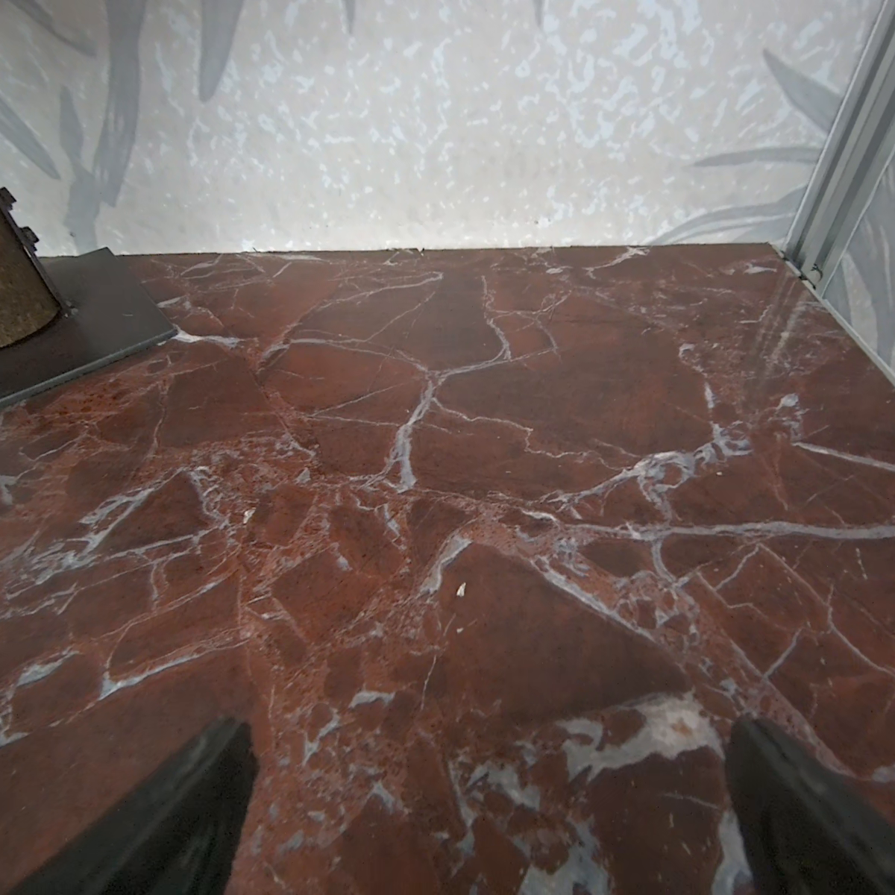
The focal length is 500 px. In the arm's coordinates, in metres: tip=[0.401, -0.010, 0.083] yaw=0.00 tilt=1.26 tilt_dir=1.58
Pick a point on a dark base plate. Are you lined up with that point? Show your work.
Dark base plate: at (5, 379)
Spot straight below the gripper: (493, 833)
Offset right in the picture ≈ -0.275 m
Offset up in the picture ≈ 0.194 m
Picture right, in the arm's axes = (cos(yaw), sin(yaw)) = (cos(0.00), sin(0.00)) = (1.000, 0.000)
Picture up, in the arm's axes = (-sin(yaw), cos(yaw)) = (0.000, 1.000)
Move = offset right * picture right + offset up * picture up = -0.275 * (1.000, 0.000) + 0.194 * (0.000, 1.000) = (-0.275, 0.194) m
New position = tip + move = (0.401, -0.010) + (-0.275, 0.194) = (0.126, 0.184) m
Length of the move = sqrt((-0.275)^2 + 0.194^2) = 0.337 m
Lined up (within 0.02 m)? 0.337 >= 0.02, so no
